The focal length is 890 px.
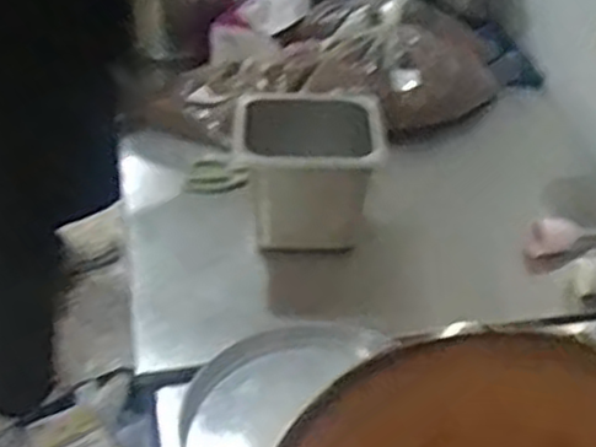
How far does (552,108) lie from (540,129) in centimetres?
5.5

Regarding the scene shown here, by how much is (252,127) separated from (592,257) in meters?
0.429

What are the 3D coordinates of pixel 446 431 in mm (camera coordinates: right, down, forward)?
(52, 71, 301)

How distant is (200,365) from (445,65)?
2.104 feet

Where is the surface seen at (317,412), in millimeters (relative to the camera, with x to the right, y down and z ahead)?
(8, 66, 311)

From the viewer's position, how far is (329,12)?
4.837 feet

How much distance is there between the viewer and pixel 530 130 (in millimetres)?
1431

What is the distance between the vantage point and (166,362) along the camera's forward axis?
0.952 meters

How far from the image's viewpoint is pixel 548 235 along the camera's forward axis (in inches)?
43.52

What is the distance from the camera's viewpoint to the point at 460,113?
54.41 inches

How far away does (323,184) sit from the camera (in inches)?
41.58

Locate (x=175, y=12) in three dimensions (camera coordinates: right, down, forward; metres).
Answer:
(-0.200, -0.352, 1.510)

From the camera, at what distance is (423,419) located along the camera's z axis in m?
0.303

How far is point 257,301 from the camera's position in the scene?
98.6 centimetres

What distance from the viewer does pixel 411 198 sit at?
1.235 metres
